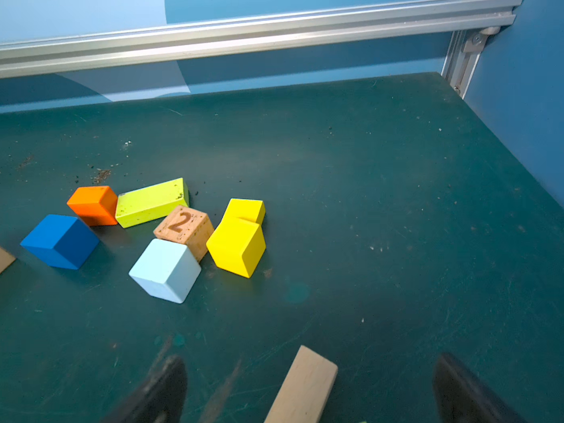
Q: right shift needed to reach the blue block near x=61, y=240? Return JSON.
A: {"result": false}
